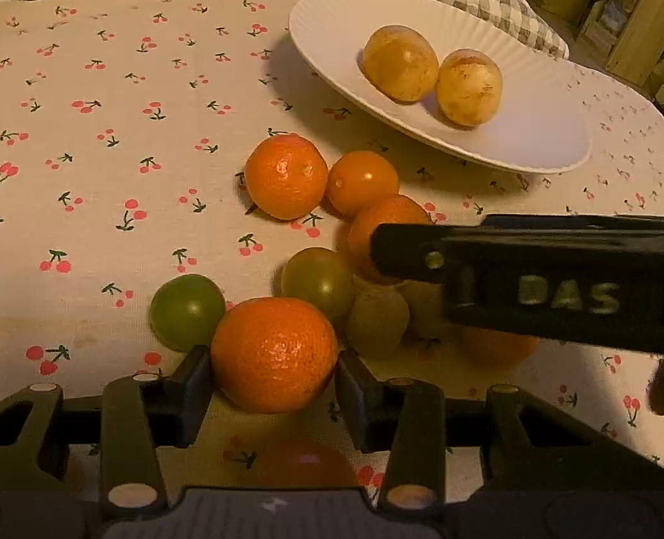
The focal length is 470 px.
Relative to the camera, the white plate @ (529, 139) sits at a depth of 10.9 inches.
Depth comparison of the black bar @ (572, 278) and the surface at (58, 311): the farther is the surface at (58, 311).
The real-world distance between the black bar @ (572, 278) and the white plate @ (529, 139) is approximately 8.9 inches.
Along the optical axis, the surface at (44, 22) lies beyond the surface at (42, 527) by 8.7 inches.
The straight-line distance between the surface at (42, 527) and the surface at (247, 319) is 3.7 inches.
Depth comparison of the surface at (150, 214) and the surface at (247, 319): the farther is the surface at (150, 214).
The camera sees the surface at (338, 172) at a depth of 8.4 inches.
